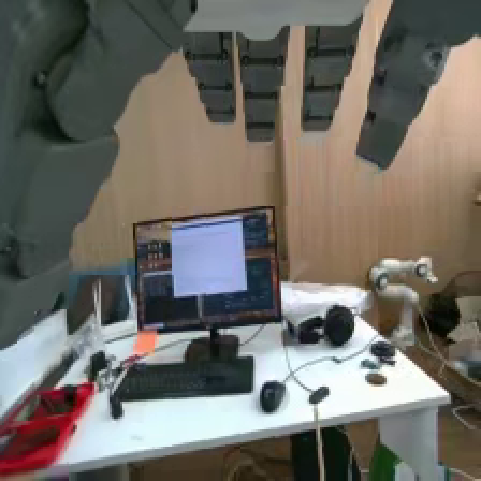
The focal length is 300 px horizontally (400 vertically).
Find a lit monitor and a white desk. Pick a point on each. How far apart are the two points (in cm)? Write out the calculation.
Lit monitor: pixel (211, 263), depth ≈ 109.6 cm
White desk: pixel (256, 430), depth ≈ 73.6 cm
Difference across the image ≈ 33.3 cm
Depth difference = 109.6 - 73.6 = 36.0 cm
Total distance = √(difference across the image² + depth difference²) = √(33.3² + 36.0²) = 49.0 cm
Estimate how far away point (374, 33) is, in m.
2.600
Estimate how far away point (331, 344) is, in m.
1.072
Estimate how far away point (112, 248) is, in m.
2.632
